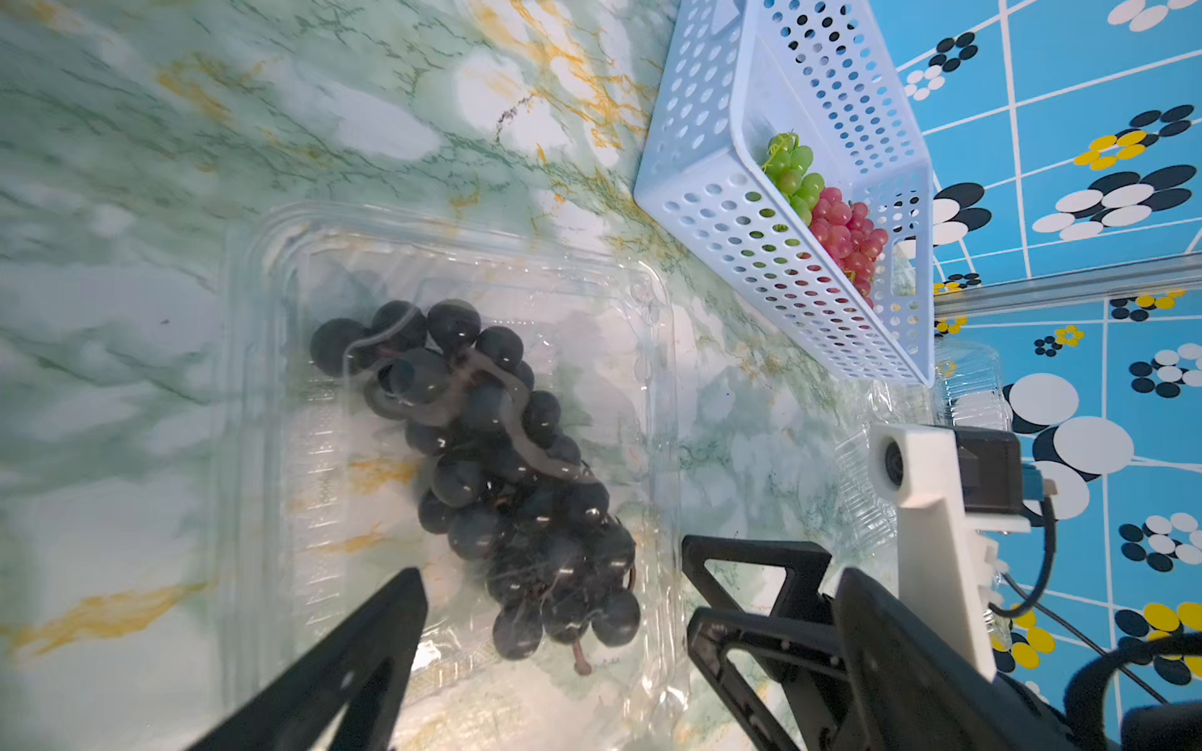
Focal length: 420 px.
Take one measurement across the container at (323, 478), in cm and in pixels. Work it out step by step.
True size ≈ 21.4 cm
Opposite edges: (216, 475), (676, 477)
Apparent size = √((676 - 216)² + (477 - 475)²) = 460 px
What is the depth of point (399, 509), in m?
0.163
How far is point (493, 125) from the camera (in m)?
0.203
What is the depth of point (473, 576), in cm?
18.0
